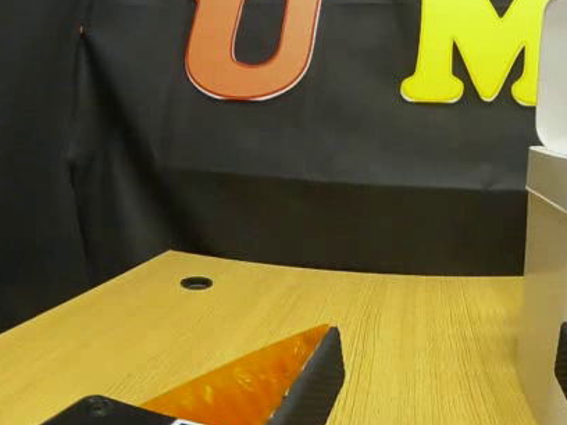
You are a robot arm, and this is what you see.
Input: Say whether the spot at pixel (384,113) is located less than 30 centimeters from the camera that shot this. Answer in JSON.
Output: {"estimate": false}
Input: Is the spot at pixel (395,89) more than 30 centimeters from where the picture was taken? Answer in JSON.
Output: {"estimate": true}
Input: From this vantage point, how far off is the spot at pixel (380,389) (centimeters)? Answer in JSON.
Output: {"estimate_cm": 40.6}
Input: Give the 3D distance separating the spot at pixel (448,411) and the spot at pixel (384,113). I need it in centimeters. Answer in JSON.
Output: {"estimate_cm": 55.0}
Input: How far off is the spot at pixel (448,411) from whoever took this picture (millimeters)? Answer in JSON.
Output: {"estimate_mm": 353}
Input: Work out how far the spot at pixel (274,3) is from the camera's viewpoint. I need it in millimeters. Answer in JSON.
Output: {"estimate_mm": 765}
